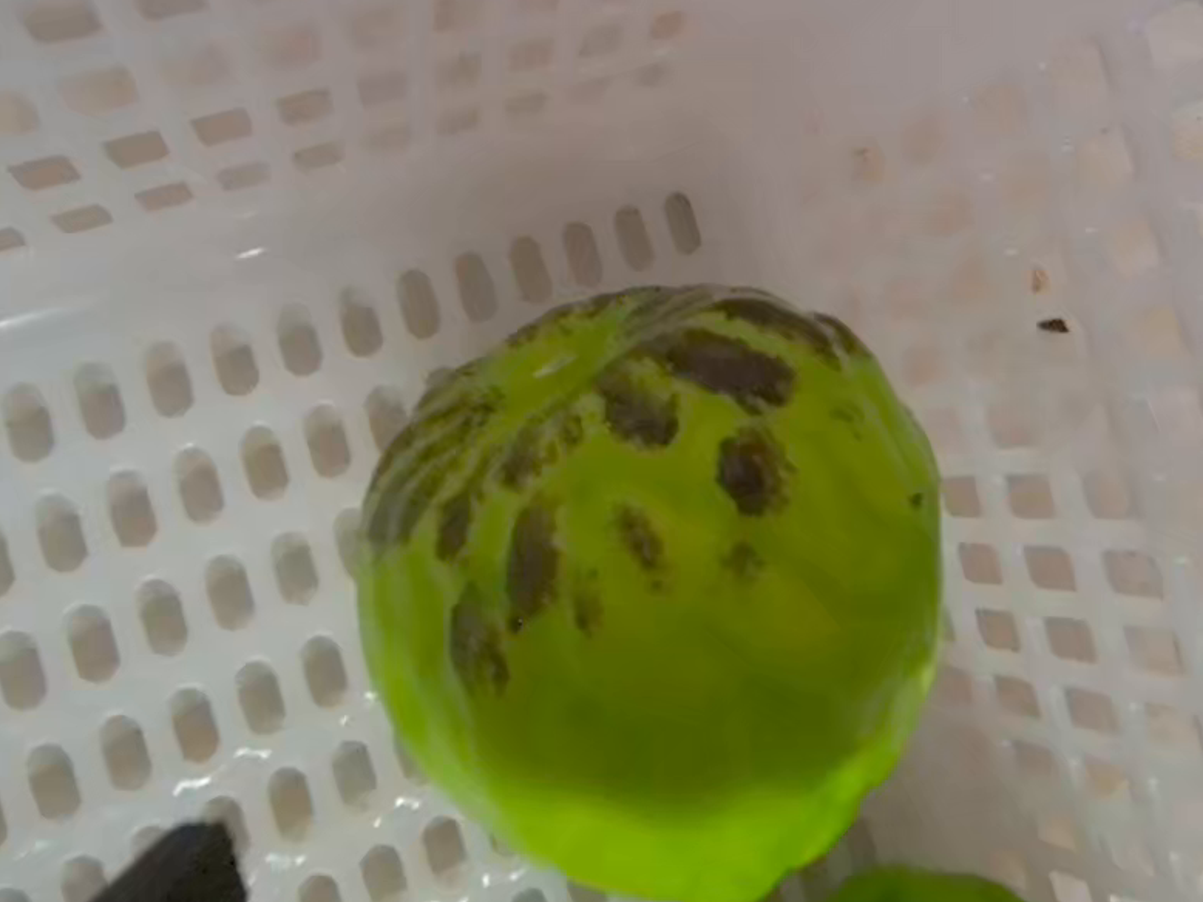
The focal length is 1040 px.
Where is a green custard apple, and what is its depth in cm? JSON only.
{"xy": [657, 496], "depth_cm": 10.8}
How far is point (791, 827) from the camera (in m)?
0.114
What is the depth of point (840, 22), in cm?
15.5
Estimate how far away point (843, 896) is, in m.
0.158
